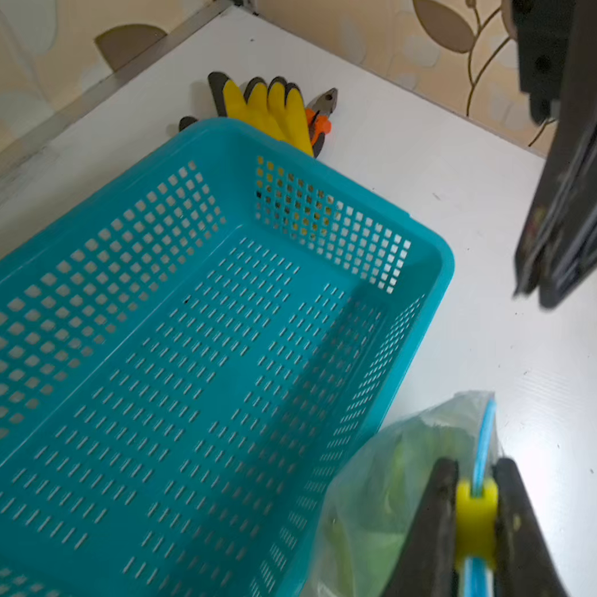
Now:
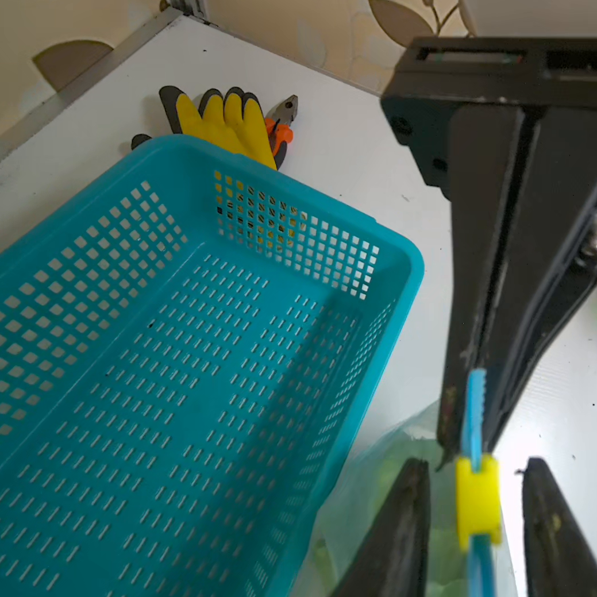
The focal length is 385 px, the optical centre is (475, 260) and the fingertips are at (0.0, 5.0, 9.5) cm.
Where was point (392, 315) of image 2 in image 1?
[421, 309]
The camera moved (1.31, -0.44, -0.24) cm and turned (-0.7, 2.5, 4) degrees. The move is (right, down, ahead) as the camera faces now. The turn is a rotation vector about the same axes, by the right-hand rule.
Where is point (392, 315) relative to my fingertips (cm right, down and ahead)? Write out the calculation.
In image 1: (421, 309)
Lens distortion: small
Corrected for the turn = (421, 309) rotated by (0.7, -2.5, -4) degrees = (407, 309)
Parallax in x = 407 - 392 = 15 px
Pixels from centre = 407 - 475 = -68 px
Depth = (focal length * move right - pixels from centre * move ahead) / parallax = (385 * 1.31 - (-68) * (-0.24)) / 15 = (504.35 - 16.32) / 15 = 488.03 / 15 = 32.5 cm
Right of the camera ~ -7.1 cm
Down from the camera ~ 4.4 cm
Offset = (right, down, depth) - fingertips = (-7.1, 4.4, 32.5) - (0.0, 5.0, 9.5) = (-7.1, -0.6, 23.0) cm
Between the fingers? no
